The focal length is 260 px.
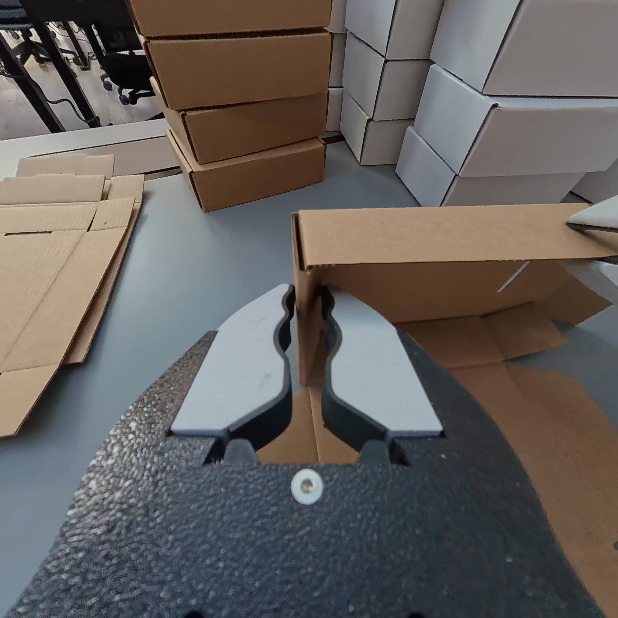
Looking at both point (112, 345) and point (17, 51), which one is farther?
point (17, 51)

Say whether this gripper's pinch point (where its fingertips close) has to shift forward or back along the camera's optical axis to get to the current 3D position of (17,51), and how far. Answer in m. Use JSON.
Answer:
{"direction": "forward", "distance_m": 2.184}

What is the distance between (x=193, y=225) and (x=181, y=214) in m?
0.024

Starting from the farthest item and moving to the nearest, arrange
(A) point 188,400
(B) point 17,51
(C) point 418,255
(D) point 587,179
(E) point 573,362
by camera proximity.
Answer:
(B) point 17,51 → (D) point 587,179 → (E) point 573,362 → (C) point 418,255 → (A) point 188,400

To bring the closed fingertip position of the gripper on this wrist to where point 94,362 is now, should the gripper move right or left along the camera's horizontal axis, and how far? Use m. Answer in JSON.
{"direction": "left", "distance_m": 0.148}

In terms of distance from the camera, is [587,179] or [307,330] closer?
[307,330]

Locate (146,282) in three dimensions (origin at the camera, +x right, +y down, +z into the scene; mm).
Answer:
(-140, -23, 222)

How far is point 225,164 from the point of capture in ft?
0.844

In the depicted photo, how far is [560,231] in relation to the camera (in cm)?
11.6

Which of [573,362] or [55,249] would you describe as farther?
[55,249]

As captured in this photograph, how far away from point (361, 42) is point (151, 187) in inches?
11.29

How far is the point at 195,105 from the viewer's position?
0.222 meters

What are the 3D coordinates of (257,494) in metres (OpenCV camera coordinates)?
(-0.010, 0.034, 0.048)

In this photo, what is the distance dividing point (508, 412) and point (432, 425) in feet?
0.492

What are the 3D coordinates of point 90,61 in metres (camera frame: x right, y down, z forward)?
(-2.325, -2.626, 2.756)

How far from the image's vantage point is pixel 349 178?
33.0 cm

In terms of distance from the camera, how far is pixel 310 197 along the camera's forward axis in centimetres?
30.3

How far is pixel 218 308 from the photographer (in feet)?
0.687

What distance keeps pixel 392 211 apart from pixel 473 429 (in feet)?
0.292

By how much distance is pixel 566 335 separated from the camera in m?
0.205

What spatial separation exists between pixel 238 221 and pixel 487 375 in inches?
10.23

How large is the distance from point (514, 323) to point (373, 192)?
0.207 m

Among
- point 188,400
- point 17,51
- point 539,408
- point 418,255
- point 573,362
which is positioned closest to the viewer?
point 188,400

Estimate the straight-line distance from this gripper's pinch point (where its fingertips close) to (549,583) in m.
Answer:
0.122

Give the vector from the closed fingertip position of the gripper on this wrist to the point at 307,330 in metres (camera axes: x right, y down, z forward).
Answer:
(0.000, 0.022, -0.010)

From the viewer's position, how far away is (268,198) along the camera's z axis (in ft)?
0.986

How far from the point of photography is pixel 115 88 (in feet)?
7.887
